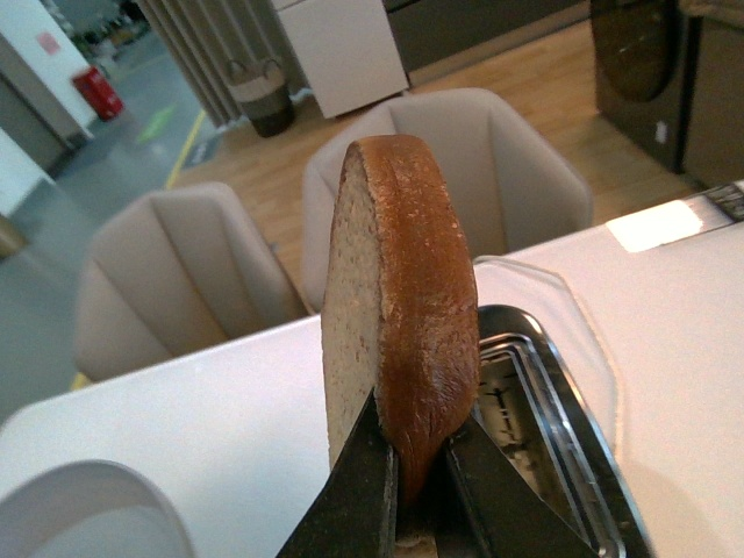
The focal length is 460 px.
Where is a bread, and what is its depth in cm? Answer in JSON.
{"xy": [399, 316], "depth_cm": 7.6}
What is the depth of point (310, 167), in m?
0.806
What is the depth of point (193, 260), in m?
0.921
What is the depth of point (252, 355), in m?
0.739
